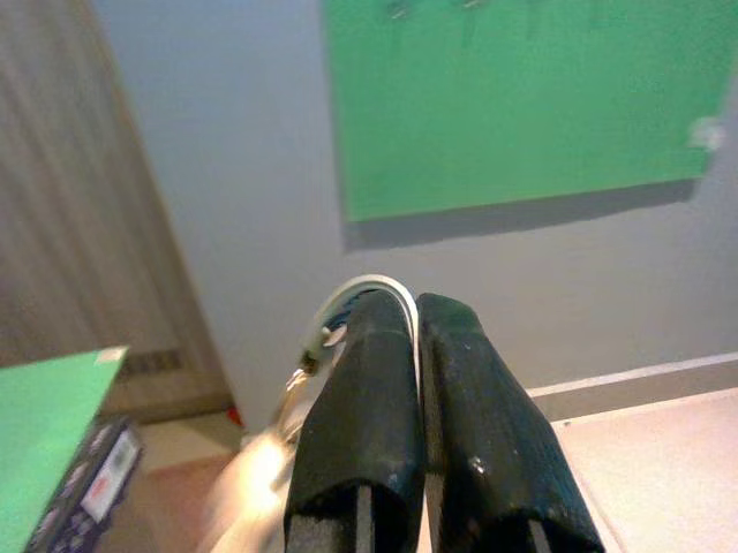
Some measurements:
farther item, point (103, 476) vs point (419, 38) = point (419, 38)
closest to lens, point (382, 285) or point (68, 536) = point (382, 285)
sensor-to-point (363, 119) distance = 25.8 inches
